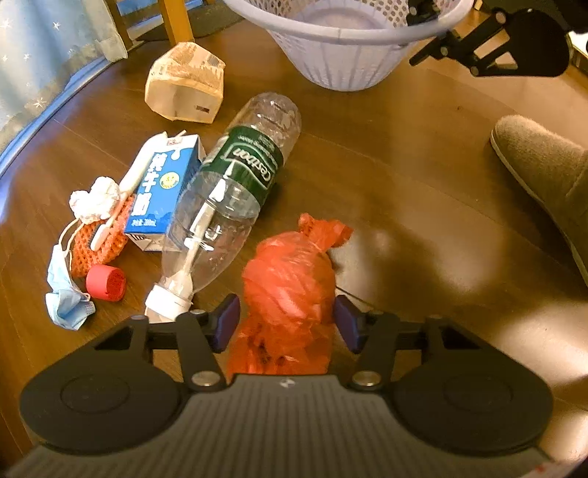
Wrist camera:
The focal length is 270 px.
Query: Could you work out the distance between the crinkly red plastic bag at x=290, y=294 and the blue-white milk carton at x=165, y=191 (inches)? Digits only.
Result: 6.6
Query: Check if the crinkly red plastic bag at x=290, y=294 is closer to camera than the blue-white milk carton at x=165, y=191. Yes or no?
Result: Yes
Query: Between the spot at x=368, y=309 and the dark glossy wood floor at x=404, y=191, which is further from where the shot was taken?
Result: dark glossy wood floor at x=404, y=191
Query: How far away does the creased tan paper bag at x=187, y=85 sit from the point where this was shot (inches)? Digits only.
Result: 11.0
Query: From where this photo was taken, how far away is the spot at x=262, y=136 (inches)? Digits only.
Result: 8.9
Query: which of the spot at x=194, y=200 and the spot at x=441, y=122 does the camera see from farther away
Result: spot at x=441, y=122
Query: Determine whether the spot at x=378, y=340 is positioned at a distance of less than 4.8 in from the camera. Yes or no?
Result: Yes
Query: depth from camera for the spot at x=89, y=169
(in inches) Digits only.
Result: 13.3
